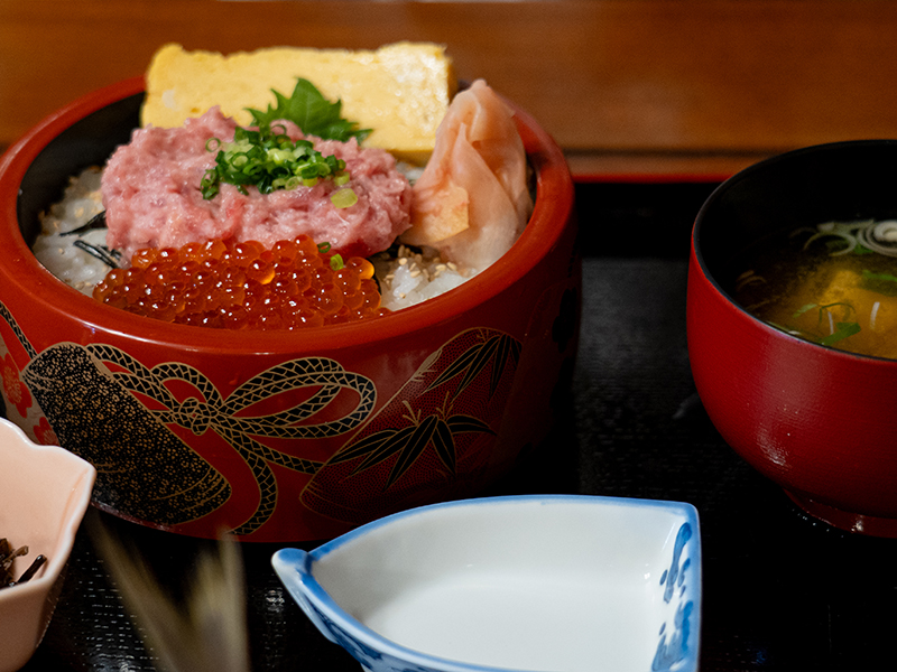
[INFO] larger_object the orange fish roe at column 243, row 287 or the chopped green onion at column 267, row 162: the orange fish roe
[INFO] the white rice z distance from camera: 15.8 inches
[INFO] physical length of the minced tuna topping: 3.5 inches
